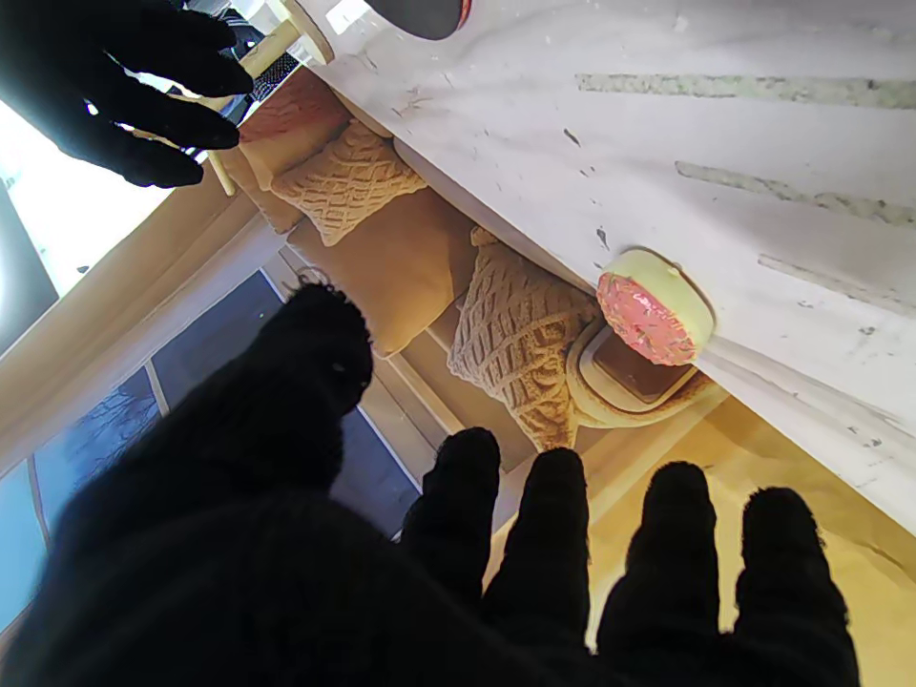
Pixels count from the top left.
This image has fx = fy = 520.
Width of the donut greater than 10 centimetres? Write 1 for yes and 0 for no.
0
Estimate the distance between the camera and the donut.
Around 30.6 centimetres
